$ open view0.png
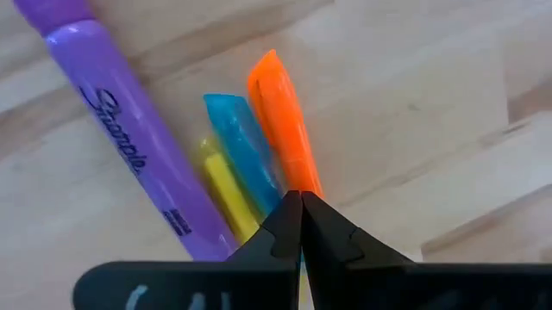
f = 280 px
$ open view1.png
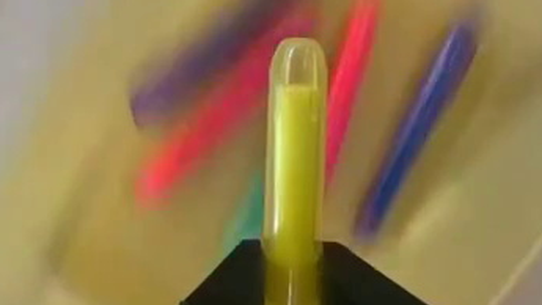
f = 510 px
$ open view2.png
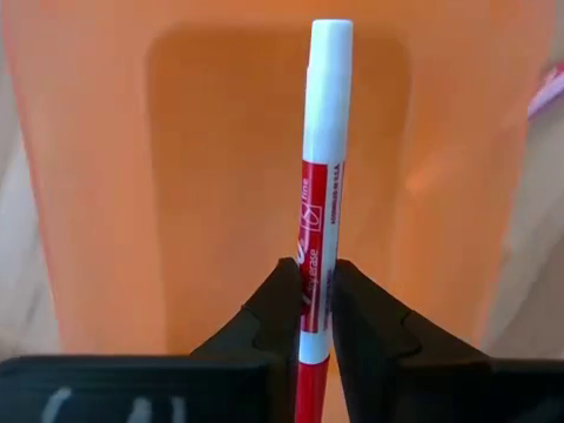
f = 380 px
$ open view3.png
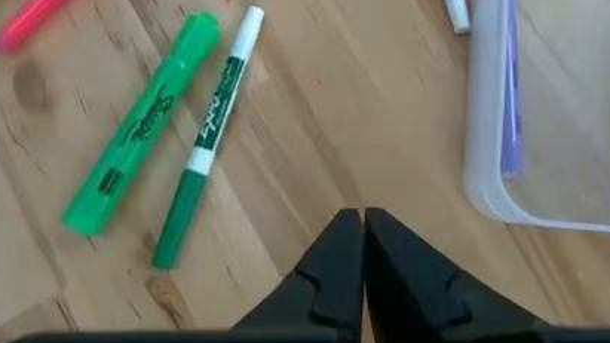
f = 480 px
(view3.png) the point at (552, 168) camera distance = 9.1 inches
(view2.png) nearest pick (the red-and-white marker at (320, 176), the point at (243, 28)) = the red-and-white marker at (320, 176)
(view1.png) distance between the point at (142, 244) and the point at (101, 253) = 0.6 inches
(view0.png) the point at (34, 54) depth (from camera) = 3.4 inches
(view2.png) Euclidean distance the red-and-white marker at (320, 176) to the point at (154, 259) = 4.4 inches
